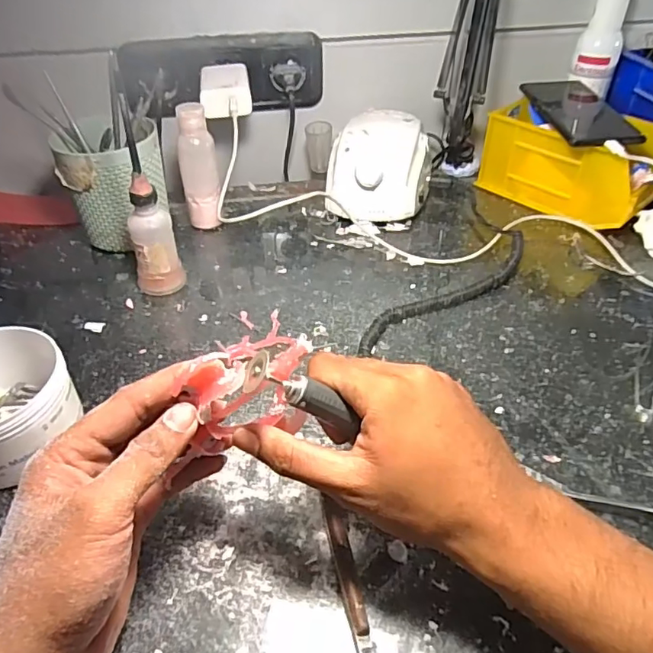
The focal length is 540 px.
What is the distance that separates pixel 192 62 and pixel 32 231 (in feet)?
0.835

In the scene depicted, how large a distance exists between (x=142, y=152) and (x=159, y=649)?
40.0cm

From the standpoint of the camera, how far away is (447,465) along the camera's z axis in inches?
9.99

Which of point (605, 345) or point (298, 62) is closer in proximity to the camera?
point (605, 345)

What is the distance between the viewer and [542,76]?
2.161 feet

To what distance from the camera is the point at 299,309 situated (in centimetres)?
48.1

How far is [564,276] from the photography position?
522mm

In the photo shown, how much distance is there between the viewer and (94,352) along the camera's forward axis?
0.438 metres

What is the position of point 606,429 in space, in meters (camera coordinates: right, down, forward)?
(0.195, 0.072, 0.385)

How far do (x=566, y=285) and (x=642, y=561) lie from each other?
0.315 m

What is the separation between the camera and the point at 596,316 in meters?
0.477

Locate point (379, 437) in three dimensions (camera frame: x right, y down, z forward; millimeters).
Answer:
(25, 52, 256)

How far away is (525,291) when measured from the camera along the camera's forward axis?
1.642 feet

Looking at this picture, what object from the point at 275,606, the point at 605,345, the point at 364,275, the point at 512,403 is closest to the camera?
the point at 275,606

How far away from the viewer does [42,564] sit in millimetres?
210

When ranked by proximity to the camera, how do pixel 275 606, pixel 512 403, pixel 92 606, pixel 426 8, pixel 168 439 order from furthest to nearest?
pixel 426 8 > pixel 512 403 > pixel 275 606 > pixel 168 439 > pixel 92 606

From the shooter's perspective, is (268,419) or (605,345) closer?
(268,419)

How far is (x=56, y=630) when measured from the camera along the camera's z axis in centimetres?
20.4

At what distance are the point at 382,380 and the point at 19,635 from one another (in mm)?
180

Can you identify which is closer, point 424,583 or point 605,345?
point 424,583

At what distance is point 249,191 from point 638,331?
435mm

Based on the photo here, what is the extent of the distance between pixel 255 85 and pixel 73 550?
1.767ft

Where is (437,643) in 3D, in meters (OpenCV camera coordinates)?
(0.057, 0.162, 0.281)
